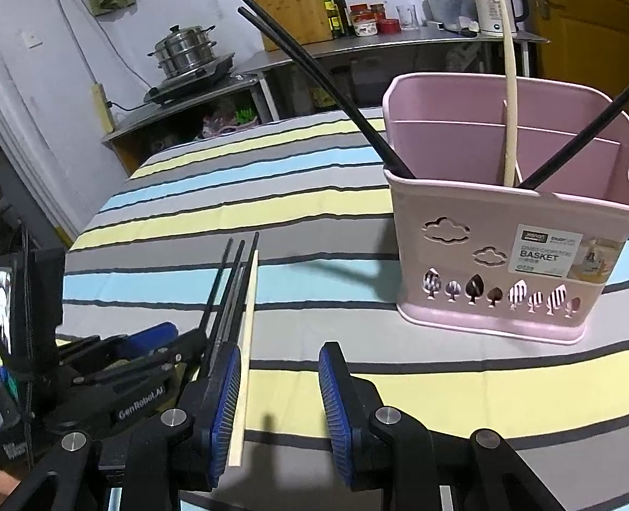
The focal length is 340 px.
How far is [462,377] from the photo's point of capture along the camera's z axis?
0.603ft

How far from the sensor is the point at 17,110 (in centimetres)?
77.4

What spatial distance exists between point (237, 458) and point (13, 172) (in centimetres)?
198.8

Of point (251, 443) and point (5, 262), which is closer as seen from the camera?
point (5, 262)

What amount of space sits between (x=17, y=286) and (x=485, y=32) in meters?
1.361

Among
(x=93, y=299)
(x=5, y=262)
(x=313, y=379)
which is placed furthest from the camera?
(x=93, y=299)

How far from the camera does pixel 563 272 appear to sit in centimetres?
14.8

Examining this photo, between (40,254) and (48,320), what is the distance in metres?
0.032

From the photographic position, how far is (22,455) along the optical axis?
0.091 m

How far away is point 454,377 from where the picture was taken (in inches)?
7.30

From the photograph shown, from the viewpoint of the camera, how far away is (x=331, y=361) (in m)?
0.107

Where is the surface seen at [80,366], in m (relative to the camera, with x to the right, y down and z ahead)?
(-0.162, 0.077, 0.184)

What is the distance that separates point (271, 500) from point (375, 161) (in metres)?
0.362

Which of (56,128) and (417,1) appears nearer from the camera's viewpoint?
(56,128)

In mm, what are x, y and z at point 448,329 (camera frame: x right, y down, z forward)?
(92, 49, 211)

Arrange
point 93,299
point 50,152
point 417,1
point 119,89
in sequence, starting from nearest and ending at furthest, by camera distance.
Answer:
point 93,299, point 50,152, point 417,1, point 119,89

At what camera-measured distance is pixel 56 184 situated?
3.323ft

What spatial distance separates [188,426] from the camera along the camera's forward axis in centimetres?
7.0

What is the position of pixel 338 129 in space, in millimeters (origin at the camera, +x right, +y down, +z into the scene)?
(39, -192, 489)

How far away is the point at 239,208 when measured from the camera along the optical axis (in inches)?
15.16

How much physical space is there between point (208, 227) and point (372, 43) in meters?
0.989

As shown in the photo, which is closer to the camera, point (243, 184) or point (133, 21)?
point (243, 184)

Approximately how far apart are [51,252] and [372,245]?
24.0 cm
